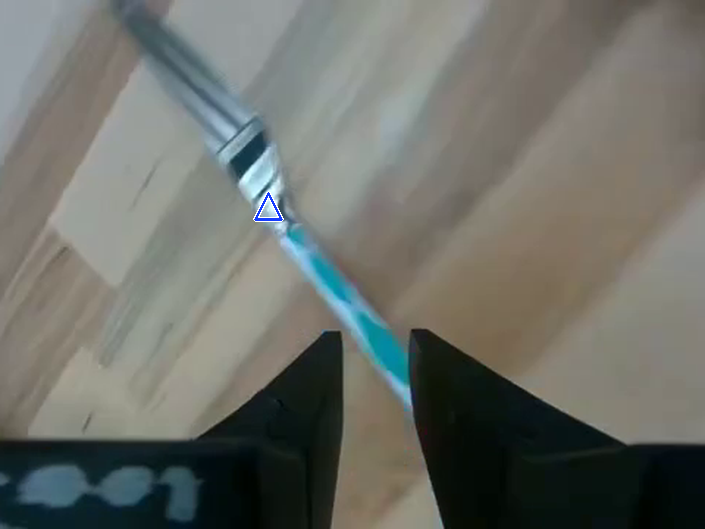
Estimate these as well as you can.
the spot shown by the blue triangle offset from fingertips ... left: 3.5 centimetres / up: 1.8 centimetres / forward: 7.3 centimetres
